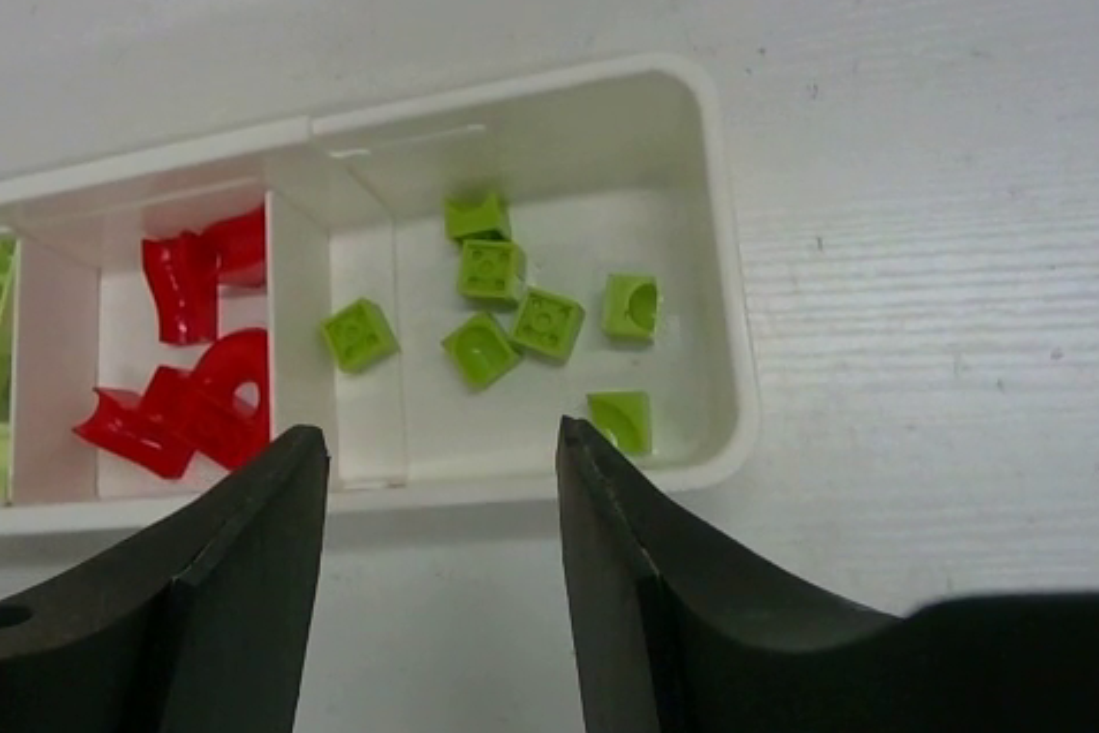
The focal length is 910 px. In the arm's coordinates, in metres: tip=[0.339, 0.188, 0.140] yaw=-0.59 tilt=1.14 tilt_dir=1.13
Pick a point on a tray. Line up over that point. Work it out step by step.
Tray: pixel (724, 319)
Where the gripper would land: (528, 471)
Offset right in the picture ≈ 0.044 m
Offset up in the picture ≈ 0.031 m
Picture right, in the arm's axes = (cos(yaw), sin(yaw)) = (cos(-0.59), sin(-0.59)) = (0.831, -0.556)
Picture up, in the arm's axes = (-sin(yaw), cos(yaw)) = (0.556, 0.831)
Move = offset right × picture right + offset up × picture up = 0.044 × (0.831, -0.556) + 0.031 × (0.556, 0.831) = (0.054, 0.001) m
Goal = tip + move = (0.339, 0.188) + (0.054, 0.001) = (0.393, 0.189) m
Length of the move = √(0.054² + 0.001²) = 0.054 m
Lined up before moving (within 0.02 m)? 0.054 ≥ 0.02, so no
